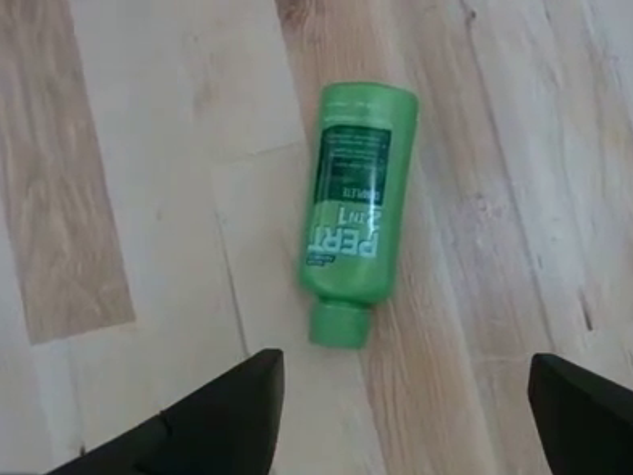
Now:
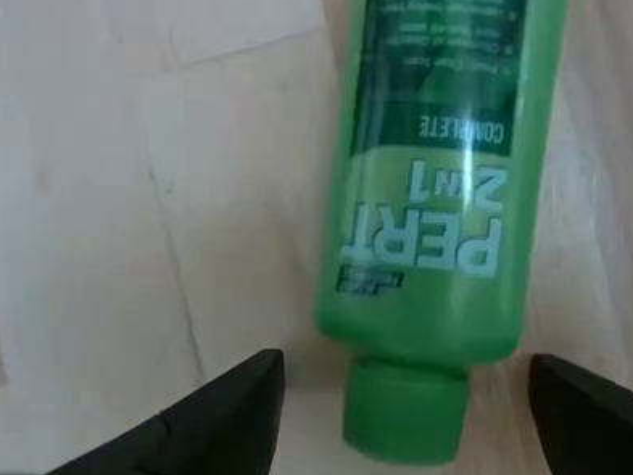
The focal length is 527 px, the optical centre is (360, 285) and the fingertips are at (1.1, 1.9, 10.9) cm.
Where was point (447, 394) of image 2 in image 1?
[359, 314]
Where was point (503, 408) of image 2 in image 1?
[395, 335]
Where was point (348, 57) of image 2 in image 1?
[314, 158]
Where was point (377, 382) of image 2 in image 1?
[325, 308]
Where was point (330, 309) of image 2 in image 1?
[303, 274]
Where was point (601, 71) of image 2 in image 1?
[443, 165]
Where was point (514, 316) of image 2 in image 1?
[388, 277]
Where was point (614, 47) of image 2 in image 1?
[449, 153]
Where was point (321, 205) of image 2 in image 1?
[301, 228]
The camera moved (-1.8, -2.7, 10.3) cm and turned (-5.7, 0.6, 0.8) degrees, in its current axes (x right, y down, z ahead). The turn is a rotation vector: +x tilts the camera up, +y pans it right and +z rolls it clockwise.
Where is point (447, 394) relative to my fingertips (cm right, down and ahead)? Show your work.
Match in image 1: (359, 314)
Lens distortion: small
With the camera's turn undone = (359, 314) rotated by (5.7, -0.6, -0.8) degrees = (354, 262)
Shift in y = 262 - 394 = -132 px
Pixels from centre = 262 - 285 = -23 px
Depth = (focal length · move down - pixels from centre · move ahead) / shift = (527 · (-2.7) - (-23) · 10.3) / (-132) = (-1422.9 - (-236.9)) / (-132) = -1186 / (-132) = 9.0 cm
Right of the camera = (x - centre x) · depth / focal length = (447 - 360) · 9.0 / 527 = 1.5 cm
Down from the camera = (y - centre y) · depth / focal length = (394 - 285) · 9.0 / 527 = 1.9 cm
Offset = (right, down, depth) - fingertips = (1.5, 1.9, 9.0) - (1.1, 1.9, 10.9) = (0.4, 0.0, -1.9) cm
If I closed now, would that point be between the fingertips? yes
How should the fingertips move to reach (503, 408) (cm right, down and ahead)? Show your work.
Match in image 1: (395, 335)
Lens distortion: small
With the camera's turn undone = (395, 335) rotated by (5.7, -0.6, -0.8) degrees = (390, 282)
Shift in y = 282 - 408 = -126 px
Pixels from centre = 282 - 285 = -3 px
Depth = (focal length · move down - pixels from centre · move ahead) / shift = (527 · (-2.7) - (-3) · 10.3) / (-126) = (-1422.9 - (-30.9)) / (-126) = -1392 / (-126) = 11.0 cm
Right of the camera = (x - centre x) · depth / focal length = (503 - 360) · 11.0 / 527 = 3.0 cm
Down from the camera = (y - centre y) · depth / focal length = (408 - 285) · 11.0 / 527 = 2.6 cm
Offset = (right, down, depth) - fingertips = (3.0, 2.6, 11.0) - (1.1, 1.9, 10.9) = (1.9, 0.7, 0.1) cm
If I closed now, would that point be between the fingertips? yes
